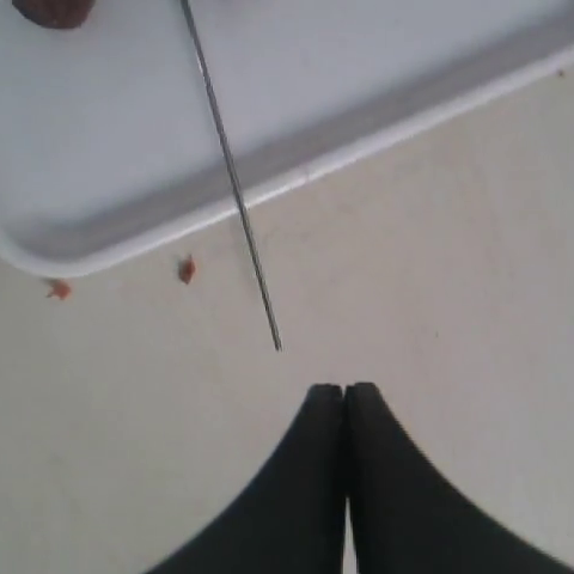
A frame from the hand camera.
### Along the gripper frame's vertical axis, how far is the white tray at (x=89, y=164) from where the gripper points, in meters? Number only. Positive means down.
-0.030

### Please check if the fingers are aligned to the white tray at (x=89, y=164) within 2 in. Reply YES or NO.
NO

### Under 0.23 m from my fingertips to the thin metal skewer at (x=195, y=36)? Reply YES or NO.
YES

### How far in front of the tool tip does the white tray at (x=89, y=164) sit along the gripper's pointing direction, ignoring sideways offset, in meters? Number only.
0.123

